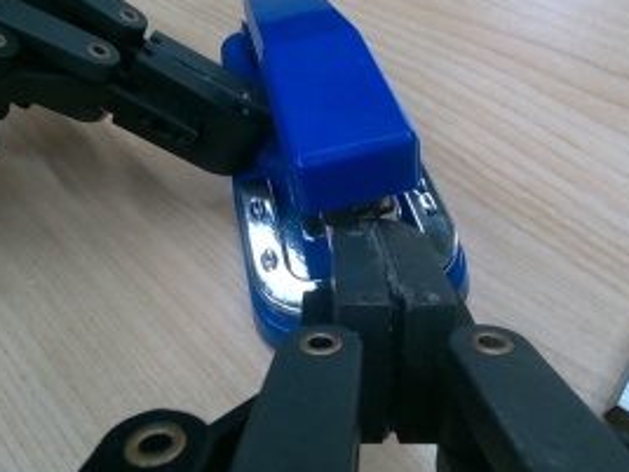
Question: Distance from camera to the blue stapler at pixel [325, 109]: does it exceed 20 cm? Return a boolean.
Answer: False

Question: Distance from camera to the spot at [181, 153]: does it exceed 20 cm? Return a boolean.
Answer: False

Question: Distance from camera to the spot at [83, 339]: does it exceed 6 cm? Return a boolean.
Answer: True

Question: Distance from camera to the spot at [26, 90]: does it exceed 5 cm? Return a boolean.
Answer: True

Question: Distance from camera to the spot at [160, 41]: does it exceed 9 cm? Return a boolean.
Answer: True

Question: Distance from camera to the spot at [550, 313]: does it exceed 7 cm? Return a boolean.
Answer: True

Question: Distance, the blue stapler at pixel [325, 109] to the spot at [26, 90]? Roughly is fine.
Answer: Just about 8 cm.

Question: How far away from the viewer does the spot at [522, 95] sit? Roughly is fine.
Answer: The depth is 18 cm.

